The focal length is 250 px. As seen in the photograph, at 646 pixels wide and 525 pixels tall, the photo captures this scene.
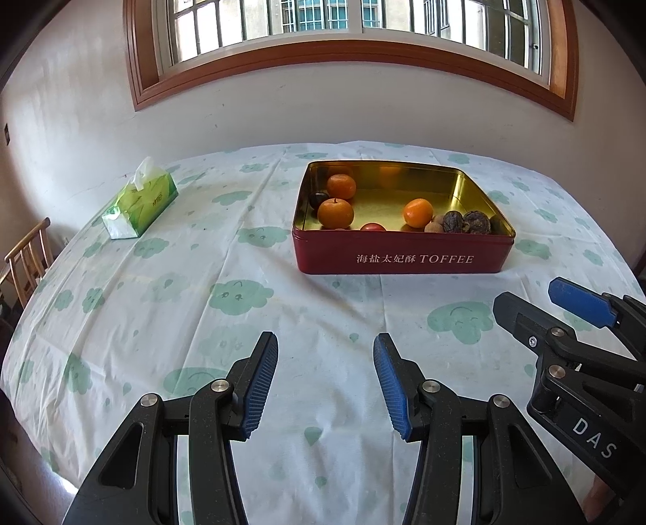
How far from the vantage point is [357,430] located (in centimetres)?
14.2

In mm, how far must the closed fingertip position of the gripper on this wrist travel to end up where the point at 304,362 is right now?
63

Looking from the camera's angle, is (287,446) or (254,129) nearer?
(287,446)

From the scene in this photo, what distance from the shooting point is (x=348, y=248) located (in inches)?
8.71

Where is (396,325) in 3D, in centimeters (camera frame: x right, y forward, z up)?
(6.0, 20.0, -4.4)

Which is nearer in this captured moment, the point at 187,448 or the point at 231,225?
the point at 187,448

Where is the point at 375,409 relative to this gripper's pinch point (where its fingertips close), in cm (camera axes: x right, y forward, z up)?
(3.6, 2.2, -6.0)

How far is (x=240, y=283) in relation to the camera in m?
0.24

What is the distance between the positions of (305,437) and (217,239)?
25.1 centimetres

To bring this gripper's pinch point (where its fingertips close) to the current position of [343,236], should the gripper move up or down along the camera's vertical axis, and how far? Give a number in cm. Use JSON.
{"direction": "up", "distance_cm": 6.7}

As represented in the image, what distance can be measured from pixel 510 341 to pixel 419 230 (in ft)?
0.56

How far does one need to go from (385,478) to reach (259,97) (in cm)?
81.2

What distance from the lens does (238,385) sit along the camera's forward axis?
0.08m

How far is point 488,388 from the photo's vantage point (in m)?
0.15

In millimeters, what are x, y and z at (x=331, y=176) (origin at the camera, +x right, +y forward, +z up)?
(10, 334, 138)

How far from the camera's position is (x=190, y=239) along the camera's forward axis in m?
0.30

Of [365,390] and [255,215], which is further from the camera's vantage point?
[255,215]

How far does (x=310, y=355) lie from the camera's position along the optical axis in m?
0.18

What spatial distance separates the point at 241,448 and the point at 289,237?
22.7cm

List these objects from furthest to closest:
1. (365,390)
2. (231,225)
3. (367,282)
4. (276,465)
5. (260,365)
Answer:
(231,225), (367,282), (365,390), (276,465), (260,365)

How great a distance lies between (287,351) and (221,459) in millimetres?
146

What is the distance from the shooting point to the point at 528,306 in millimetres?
89

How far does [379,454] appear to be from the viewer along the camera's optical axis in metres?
0.13

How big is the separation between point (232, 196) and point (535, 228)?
512mm

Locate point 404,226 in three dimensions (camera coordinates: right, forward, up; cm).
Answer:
(10.0, 29.7, 5.9)

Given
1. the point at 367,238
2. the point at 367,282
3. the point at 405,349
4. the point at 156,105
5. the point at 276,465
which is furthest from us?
the point at 156,105

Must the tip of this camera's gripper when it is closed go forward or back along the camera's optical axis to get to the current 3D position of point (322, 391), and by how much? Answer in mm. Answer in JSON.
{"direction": "forward", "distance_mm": 34}
